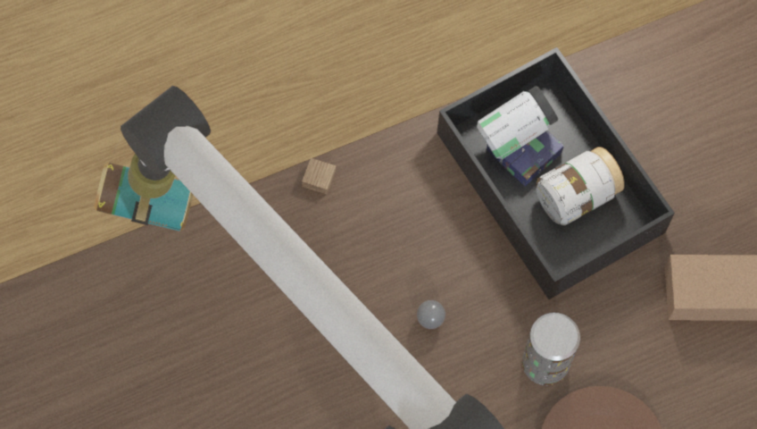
Estimate the distance that separates the can at pixel <126, 197> and the ball at pixel <430, 315>.
A: 0.27 m
B: 0.16 m
C: 0.76 m
D: 0.45 m
D: 0.45 m
In three-dimensional space, how far apart are the spot at pixel <155, 110> and the jar at pixel <579, 186>?
A: 1.30 m
B: 0.35 m
C: 0.18 m
D: 0.67 m
D: 0.67 m
Depth of the spot at pixel <29, 307> from the viewer?
A: 5.08 m
B: 2.47 m
C: 1.20 m
D: 10.43 m
B: 2.47 m
Roughly how far is the spot at pixel <684, 78> from the spot at pixel <29, 307> in the actual scene?
A: 0.61 m
B: 1.01 m
B: 1.01 m
How far from the camera would you say the jar at pixel <579, 186> is?
A: 2.48 m
B: 4.00 m
C: 1.53 m
D: 6.46 m
A: 2.48 m
